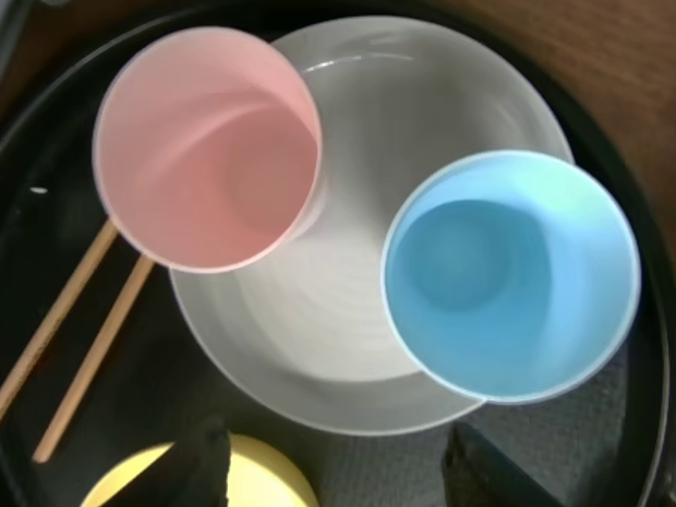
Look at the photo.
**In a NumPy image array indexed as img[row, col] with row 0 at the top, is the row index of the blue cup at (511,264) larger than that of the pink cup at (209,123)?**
yes

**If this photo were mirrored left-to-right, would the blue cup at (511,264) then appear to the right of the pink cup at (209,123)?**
no

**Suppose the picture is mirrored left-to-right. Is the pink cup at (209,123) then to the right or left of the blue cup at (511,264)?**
right

